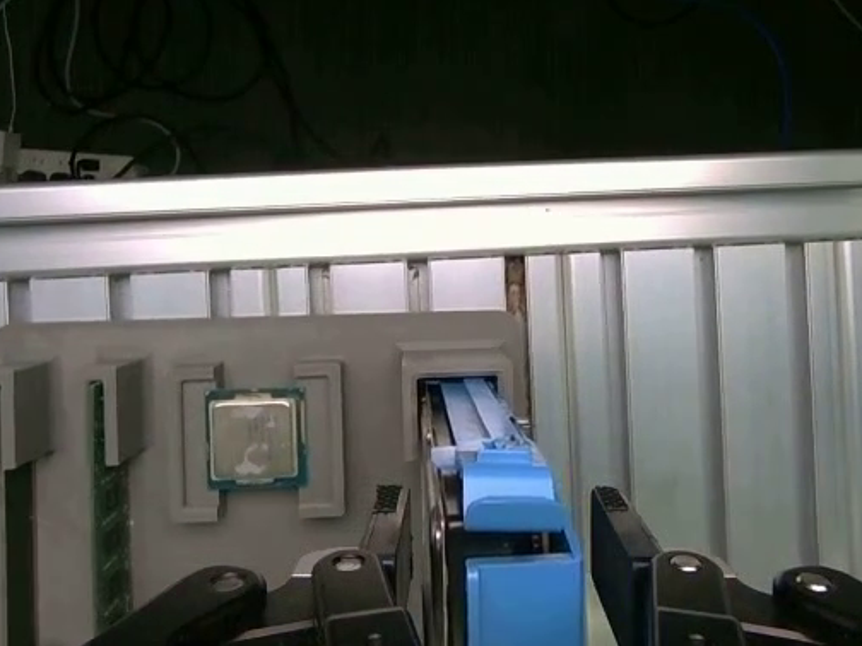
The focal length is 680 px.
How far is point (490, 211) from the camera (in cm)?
27.8
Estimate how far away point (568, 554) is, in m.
0.122
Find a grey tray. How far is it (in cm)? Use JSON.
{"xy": [259, 346], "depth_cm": 26.3}
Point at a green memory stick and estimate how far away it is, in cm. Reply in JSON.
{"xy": [108, 516], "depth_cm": 24.4}
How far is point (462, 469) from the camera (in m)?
0.134
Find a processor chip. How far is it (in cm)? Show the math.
Pixel: (257, 440)
Opposite edges: (205, 440), (304, 435)
Apparent span = √((304 - 205)² + (440 - 435)²) = 99 px
Actual span ≈ 3.7 cm
Distance from the camera = focal length · actual span / apparent span = 680 · 3.7 / 99 = 25.4 cm
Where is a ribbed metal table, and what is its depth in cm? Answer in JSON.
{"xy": [773, 397], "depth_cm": 28.3}
